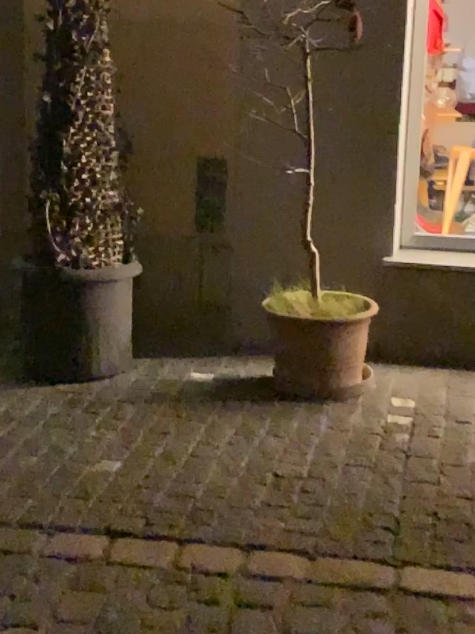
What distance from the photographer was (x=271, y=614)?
308 cm

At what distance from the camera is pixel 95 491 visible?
3.87m

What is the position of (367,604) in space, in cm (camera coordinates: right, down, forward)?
(35, 77, 315)

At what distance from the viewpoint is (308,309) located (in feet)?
15.2

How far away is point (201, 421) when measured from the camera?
4474 millimetres

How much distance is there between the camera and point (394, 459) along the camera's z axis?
4105 mm

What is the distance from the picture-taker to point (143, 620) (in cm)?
304

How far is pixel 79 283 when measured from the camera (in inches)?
192

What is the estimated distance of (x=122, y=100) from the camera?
493 centimetres

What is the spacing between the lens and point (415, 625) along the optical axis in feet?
9.97
